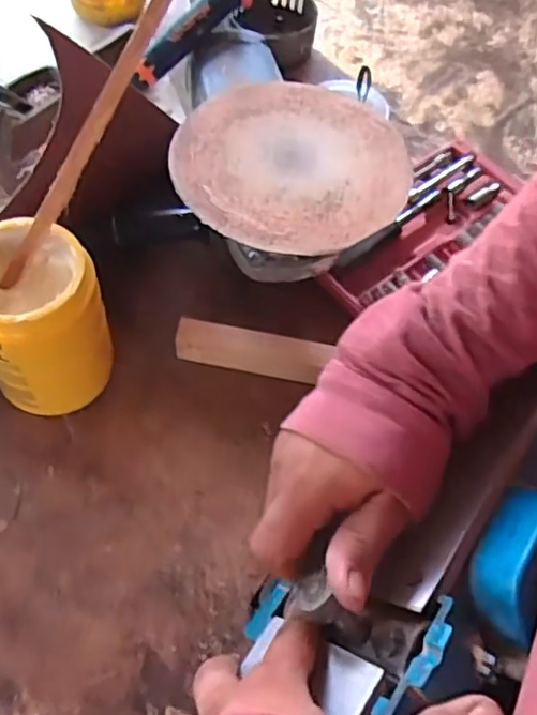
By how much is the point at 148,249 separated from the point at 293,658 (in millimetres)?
341

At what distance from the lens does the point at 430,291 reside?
402 millimetres

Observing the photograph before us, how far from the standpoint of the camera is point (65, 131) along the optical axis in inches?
18.45

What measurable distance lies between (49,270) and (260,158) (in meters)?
0.173

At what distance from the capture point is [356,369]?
0.405m

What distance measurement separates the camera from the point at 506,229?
0.390 m

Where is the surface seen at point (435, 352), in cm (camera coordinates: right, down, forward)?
(9.4, -0.4, 38.6)

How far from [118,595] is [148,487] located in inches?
3.06

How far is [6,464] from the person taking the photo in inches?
20.79

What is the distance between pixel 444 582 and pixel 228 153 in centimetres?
31.9

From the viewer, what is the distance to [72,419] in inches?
21.48

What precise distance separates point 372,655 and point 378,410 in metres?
0.126

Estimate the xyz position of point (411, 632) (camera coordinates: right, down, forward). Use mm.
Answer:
(72, 138, 362)

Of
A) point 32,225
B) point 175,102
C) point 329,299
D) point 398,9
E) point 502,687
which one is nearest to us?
point 502,687

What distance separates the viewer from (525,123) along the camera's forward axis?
72.43 inches

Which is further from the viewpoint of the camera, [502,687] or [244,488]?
[244,488]

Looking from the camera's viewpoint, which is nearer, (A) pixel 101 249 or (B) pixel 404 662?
(B) pixel 404 662

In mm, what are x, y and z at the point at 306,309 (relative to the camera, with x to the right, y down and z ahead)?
(33, -43, 593)

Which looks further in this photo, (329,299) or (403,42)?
(403,42)

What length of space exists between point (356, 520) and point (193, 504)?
186mm

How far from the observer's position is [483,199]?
67.0cm

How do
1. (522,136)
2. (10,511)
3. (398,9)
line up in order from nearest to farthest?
1. (10,511)
2. (522,136)
3. (398,9)

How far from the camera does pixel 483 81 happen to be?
190.6 centimetres
